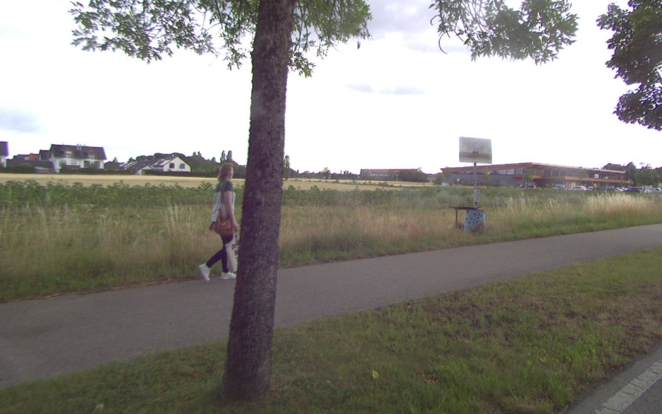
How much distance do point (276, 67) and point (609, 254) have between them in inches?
367

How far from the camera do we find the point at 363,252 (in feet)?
30.4

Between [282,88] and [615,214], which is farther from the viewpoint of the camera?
[615,214]

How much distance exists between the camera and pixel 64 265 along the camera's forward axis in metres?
6.76

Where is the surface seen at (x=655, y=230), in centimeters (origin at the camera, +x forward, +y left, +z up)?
(1487, -1089, -75)

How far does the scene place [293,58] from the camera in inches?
115

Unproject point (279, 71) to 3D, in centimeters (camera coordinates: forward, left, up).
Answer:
(281, 32, 82)

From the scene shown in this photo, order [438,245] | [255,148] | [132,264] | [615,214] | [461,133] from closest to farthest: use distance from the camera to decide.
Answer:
[255,148], [132,264], [438,245], [461,133], [615,214]

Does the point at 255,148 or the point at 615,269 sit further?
the point at 615,269

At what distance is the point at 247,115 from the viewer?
109 inches

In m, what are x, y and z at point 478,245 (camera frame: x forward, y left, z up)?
(10.84, -3.55, -0.89)

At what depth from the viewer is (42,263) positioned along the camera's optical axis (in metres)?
6.82

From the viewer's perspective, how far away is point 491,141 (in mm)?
12792

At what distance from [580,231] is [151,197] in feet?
68.5

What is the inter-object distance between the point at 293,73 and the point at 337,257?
6.16 metres

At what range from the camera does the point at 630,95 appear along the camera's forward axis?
34.5 feet

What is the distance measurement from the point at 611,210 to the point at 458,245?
10.6 metres

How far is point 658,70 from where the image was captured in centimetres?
943

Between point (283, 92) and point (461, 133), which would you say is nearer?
point (283, 92)

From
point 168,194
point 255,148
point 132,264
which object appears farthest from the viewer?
point 168,194

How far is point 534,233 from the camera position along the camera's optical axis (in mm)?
12866

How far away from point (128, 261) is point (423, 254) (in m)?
5.56

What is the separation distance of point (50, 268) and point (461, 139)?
1000cm
